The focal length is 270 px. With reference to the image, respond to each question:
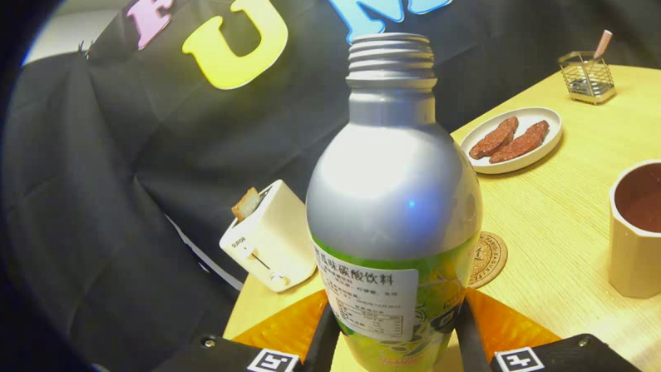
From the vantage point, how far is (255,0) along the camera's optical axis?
1.917ft

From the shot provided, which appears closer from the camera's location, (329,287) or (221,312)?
(329,287)

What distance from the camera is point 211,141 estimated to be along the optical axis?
74.9 cm

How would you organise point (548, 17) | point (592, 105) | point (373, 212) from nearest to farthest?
point (373, 212) → point (592, 105) → point (548, 17)

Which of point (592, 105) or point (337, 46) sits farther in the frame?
point (337, 46)

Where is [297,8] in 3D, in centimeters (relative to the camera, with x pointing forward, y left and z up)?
(59.2, 12.9, 54.3)

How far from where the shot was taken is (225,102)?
2.305 feet

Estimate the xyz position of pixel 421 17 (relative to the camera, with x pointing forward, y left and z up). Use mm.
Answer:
(566, -207, 521)

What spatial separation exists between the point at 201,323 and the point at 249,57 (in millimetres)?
943

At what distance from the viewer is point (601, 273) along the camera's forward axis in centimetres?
14.4

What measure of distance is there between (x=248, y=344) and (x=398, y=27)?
0.767 m

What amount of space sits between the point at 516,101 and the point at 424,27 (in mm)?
343

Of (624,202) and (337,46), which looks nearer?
(624,202)

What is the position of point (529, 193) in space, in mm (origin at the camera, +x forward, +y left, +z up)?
(300, -268, -13)

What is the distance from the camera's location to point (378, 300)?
8.6cm

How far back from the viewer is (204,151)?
763mm

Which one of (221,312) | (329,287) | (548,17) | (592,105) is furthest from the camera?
(221,312)

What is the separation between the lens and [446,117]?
2.179 feet

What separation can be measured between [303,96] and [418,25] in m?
0.378

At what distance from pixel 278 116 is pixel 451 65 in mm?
494

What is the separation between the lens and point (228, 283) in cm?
94.5

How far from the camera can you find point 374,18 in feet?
1.921

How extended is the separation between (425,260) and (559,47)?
96.4 cm
